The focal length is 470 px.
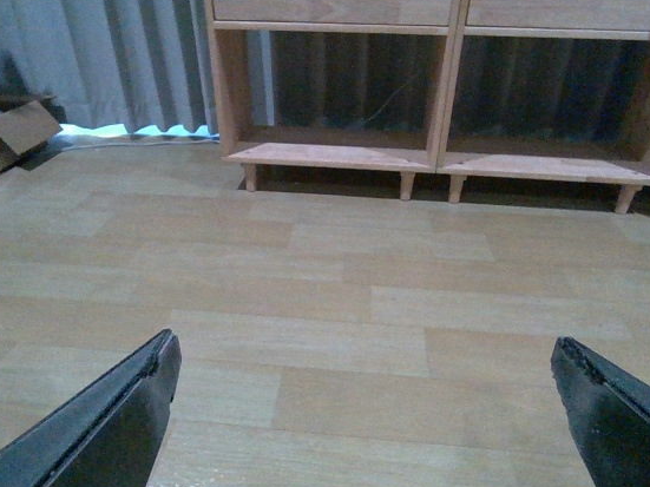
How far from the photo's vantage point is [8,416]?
0.69 m

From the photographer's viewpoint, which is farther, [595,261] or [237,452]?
[595,261]

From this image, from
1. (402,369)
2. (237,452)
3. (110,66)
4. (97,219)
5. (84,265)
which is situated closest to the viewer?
(237,452)

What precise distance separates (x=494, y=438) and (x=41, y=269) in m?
0.96

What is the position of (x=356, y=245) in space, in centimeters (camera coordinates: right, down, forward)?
(7.6, 0.6, 112.2)

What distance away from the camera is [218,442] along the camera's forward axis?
2.171ft

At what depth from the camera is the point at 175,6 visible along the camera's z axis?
1.50 metres

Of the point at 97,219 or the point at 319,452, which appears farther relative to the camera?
the point at 97,219

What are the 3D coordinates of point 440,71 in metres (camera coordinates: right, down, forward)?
(0.287, -0.427, 1.173)

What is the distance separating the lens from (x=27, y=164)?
5.049 ft

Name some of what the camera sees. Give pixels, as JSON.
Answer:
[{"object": "cardboard box", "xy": [15, 135]}]

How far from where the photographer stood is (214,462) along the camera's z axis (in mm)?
635

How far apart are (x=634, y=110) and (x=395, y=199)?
778 mm

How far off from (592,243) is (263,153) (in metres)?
0.91

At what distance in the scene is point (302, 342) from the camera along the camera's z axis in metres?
0.84

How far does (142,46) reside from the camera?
156.1 cm

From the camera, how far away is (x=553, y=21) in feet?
3.42

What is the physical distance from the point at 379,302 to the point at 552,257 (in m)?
0.45
